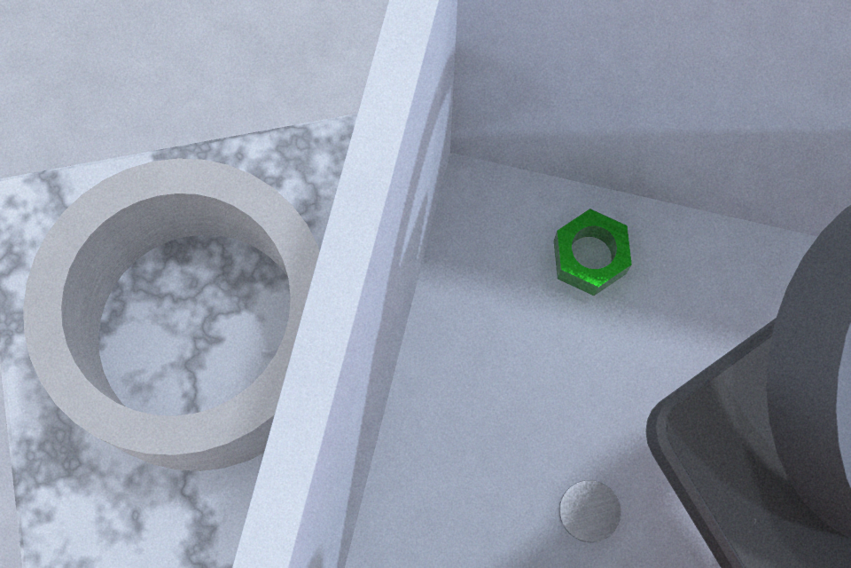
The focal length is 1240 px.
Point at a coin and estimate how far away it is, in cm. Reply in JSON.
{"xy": [589, 511], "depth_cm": 43.5}
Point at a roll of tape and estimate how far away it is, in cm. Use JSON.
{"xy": [100, 260], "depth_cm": 43.6}
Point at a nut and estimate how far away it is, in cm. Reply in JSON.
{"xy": [605, 233], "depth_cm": 45.4}
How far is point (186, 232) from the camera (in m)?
0.461
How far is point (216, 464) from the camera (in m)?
0.433
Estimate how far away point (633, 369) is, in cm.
45.0
